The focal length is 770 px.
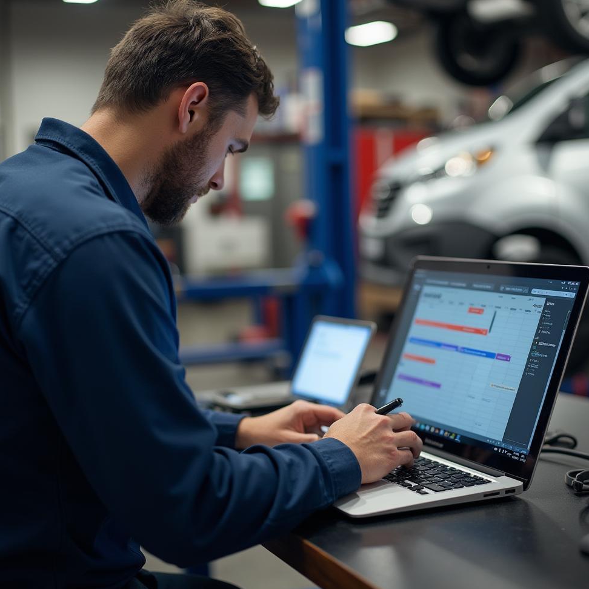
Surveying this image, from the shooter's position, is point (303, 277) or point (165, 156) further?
point (303, 277)

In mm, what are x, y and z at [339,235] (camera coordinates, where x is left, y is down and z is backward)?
(-222, -291, -3803)

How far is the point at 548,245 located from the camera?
4203 mm

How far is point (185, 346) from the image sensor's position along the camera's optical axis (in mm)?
6591

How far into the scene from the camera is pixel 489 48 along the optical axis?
514 cm

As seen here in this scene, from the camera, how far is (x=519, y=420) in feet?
3.42

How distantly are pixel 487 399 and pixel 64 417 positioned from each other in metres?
0.59

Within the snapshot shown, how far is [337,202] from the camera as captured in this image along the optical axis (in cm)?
378

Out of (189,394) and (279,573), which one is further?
(279,573)

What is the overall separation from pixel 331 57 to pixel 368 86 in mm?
7947

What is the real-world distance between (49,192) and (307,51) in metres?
3.06

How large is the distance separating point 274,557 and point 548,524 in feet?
6.74

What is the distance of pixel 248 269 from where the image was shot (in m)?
6.98

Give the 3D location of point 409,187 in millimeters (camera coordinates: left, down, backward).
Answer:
(-702, -654, -4728)

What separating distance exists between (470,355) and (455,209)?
11.0 feet

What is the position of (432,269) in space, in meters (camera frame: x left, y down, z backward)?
(-0.23, -0.04, -1.32)

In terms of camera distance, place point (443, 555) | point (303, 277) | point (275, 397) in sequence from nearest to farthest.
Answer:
point (443, 555) → point (275, 397) → point (303, 277)

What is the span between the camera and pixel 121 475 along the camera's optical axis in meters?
0.78

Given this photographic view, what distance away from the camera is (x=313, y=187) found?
12.3 feet

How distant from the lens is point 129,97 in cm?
107

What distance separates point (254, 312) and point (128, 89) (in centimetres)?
588

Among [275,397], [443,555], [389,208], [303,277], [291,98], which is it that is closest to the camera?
[443,555]

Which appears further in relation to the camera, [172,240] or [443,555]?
[172,240]
